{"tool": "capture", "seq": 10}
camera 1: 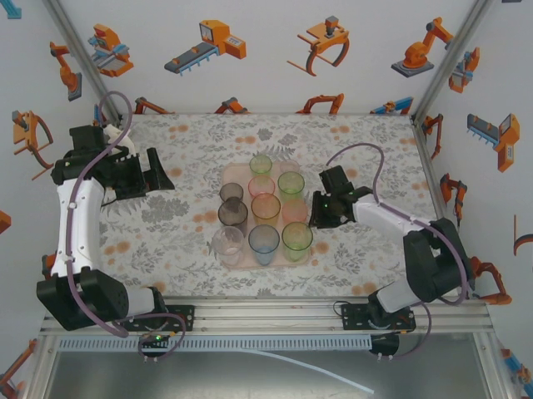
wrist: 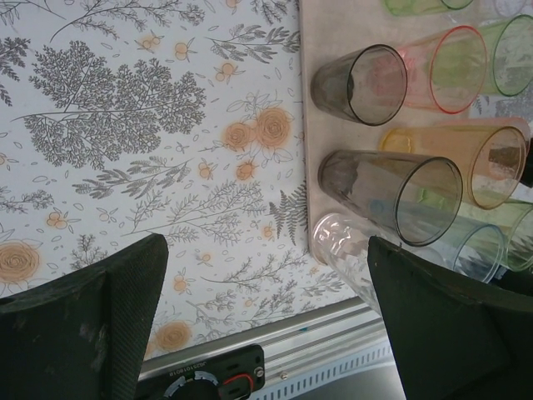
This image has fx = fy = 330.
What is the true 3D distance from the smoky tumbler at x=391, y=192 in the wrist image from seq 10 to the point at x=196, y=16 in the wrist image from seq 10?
About 23.8 centimeters.
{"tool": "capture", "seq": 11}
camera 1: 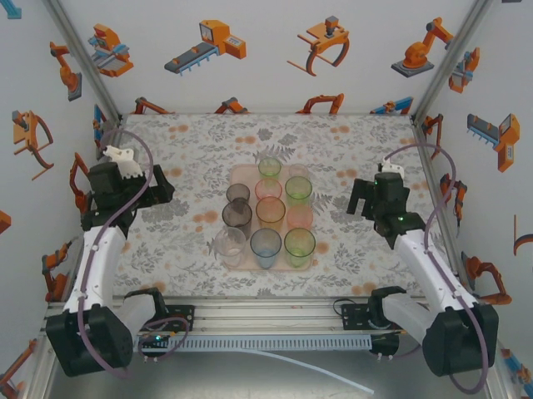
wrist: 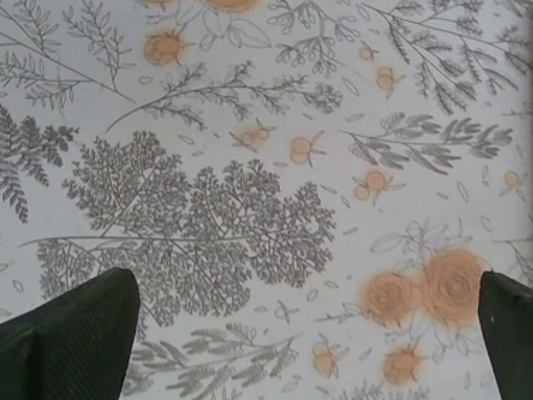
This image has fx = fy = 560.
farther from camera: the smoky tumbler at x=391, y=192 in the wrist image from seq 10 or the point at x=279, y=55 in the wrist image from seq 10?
The point at x=279, y=55 in the wrist image from seq 10 is further.
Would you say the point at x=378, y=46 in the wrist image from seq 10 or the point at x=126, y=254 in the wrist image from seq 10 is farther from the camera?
The point at x=378, y=46 in the wrist image from seq 10 is deeper.
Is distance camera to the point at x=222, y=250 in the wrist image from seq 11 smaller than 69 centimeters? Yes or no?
Yes
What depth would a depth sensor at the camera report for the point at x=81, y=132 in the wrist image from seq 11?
Approximately 29.6 centimeters.
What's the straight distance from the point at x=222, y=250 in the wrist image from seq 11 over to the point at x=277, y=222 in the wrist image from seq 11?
Somewhere around 3.4 centimeters.
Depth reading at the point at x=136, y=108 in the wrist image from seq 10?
Around 30.1 centimeters.
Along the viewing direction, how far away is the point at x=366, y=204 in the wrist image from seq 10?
31.1 centimeters from the camera.
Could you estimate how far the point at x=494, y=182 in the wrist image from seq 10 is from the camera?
That's 33.1 centimeters.
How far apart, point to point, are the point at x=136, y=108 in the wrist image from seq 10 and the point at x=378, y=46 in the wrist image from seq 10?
My estimate is 22.9 centimeters.
